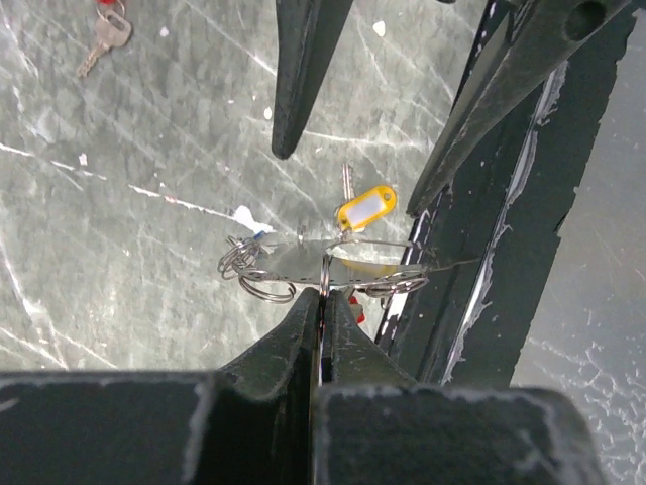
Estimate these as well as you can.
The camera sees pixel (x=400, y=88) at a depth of 33.4 cm.
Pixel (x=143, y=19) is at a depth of 32.5 cm.
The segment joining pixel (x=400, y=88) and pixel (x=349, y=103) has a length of 4.1 cm.
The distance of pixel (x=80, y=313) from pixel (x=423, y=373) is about 27.6 cm.
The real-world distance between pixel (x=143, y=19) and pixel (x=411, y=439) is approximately 37.0 cm.
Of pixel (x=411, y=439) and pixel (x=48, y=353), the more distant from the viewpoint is pixel (x=48, y=353).
